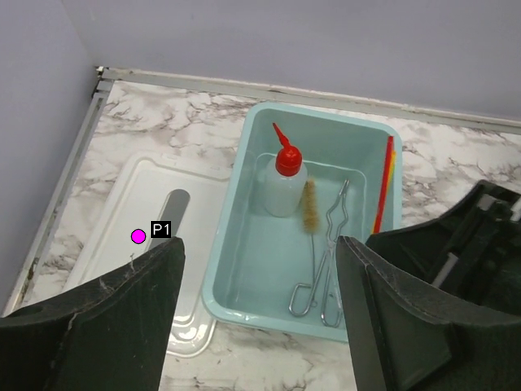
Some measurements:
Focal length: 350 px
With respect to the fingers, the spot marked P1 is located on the left.
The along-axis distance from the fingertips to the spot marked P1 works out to 21 centimeters.
